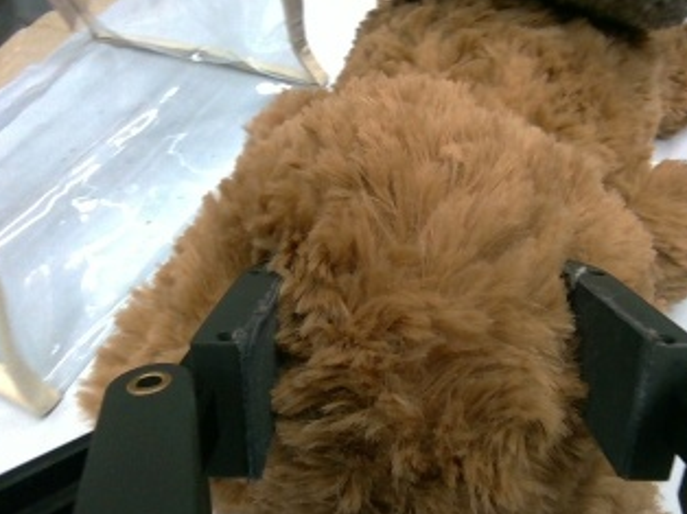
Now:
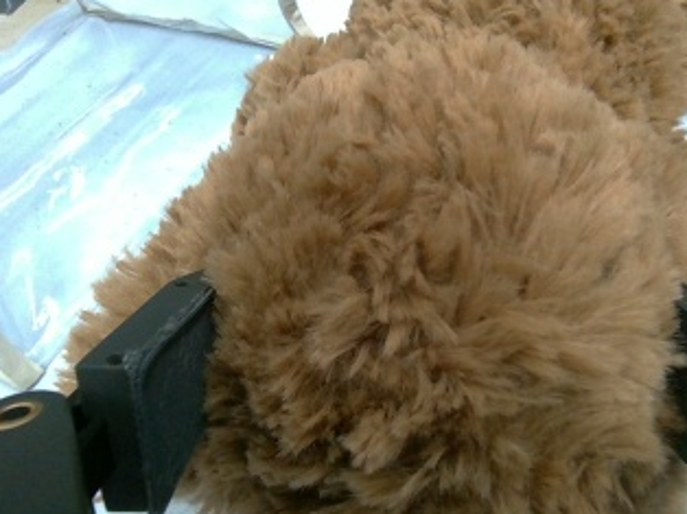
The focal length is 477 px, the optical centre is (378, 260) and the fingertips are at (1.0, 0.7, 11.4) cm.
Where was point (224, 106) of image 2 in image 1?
[232, 135]
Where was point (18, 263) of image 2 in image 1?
[34, 288]
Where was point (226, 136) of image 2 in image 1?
[236, 166]
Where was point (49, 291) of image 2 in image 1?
[63, 318]
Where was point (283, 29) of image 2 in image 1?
[291, 63]
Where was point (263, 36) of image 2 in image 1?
[272, 68]
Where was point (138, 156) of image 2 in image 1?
[151, 184]
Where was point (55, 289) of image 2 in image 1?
[69, 316]
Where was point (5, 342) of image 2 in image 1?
[25, 366]
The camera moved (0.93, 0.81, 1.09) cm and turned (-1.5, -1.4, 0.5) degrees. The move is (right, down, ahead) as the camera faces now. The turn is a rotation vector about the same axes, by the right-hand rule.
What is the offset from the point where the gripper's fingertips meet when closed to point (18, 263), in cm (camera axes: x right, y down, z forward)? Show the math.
Match in image 1: (34, 288)
Lens distortion: small
Corrected for the turn = (34, 288) rotated by (1.5, 1.4, -0.5) degrees = (52, 278)
Parallax in x = 52 - 18 = 34 px
Pixels from centre = 52 - 378 = -326 px
Depth = (focal length * move right - pixels from centre * move ahead) / parallax = (477 * 0.93 - (-326) * 1.09) / 34 = (443.61 - (-355.34)) / 34 = 798.95 / 34 = 23.5 cm
Right of the camera ≈ -18.0 cm
Down from the camera ≈ 0.1 cm
From the fingertips = (right, down, depth) - fingertips = (-18.0, 0.1, 23.5) - (1.0, 0.7, 11.4) = (-19.0, -0.6, 12.1) cm
Is that point where the fingertips would close? no
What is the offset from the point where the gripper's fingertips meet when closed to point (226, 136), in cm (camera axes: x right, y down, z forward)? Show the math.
Match in image 1: (236, 166)
Lens distortion: small
Corrected for the turn = (236, 166) rotated by (1.5, 1.4, -0.5) degrees = (247, 155)
Parallax in x = 247 - 226 = 21 px
Pixels from centre = 247 - 378 = -131 px
Depth = (focal length * move right - pixels from centre * move ahead) / parallax = (477 * 0.93 - (-131) * 1.09) / 21 = (443.61 - (-142.79)) / 21 = 586.4 / 21 = 27.9 cm
Right of the camera = (x - centre x) * depth / focal length = (226 - 378) * 27.9 / 477 = -8.9 cm
Down from the camera = (y - centre y) * depth / focal length = (136 - 260) * 27.9 / 477 = -7.3 cm
From the fingertips = (right, down, depth) - fingertips = (-8.9, -7.3, 27.9) - (1.0, 0.7, 11.4) = (-9.9, -8.0, 16.5) cm
Is that point where the fingertips would close? no
